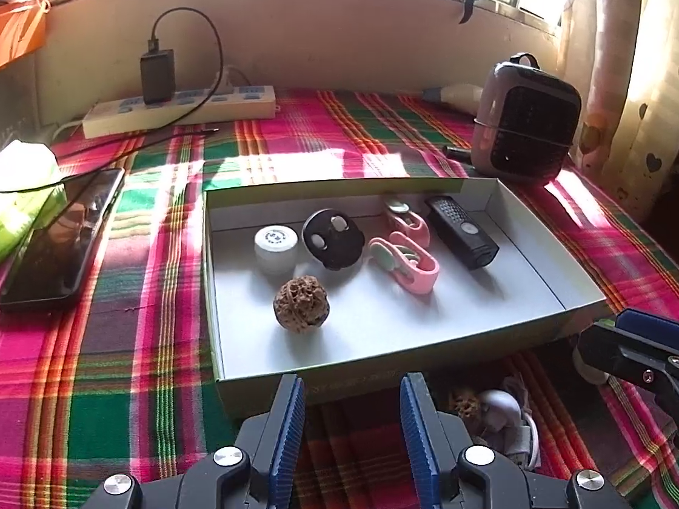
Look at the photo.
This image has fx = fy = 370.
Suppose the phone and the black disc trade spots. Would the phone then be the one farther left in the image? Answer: no
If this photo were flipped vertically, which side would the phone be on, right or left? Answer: left
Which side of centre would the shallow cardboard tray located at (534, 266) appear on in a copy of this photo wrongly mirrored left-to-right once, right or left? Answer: left
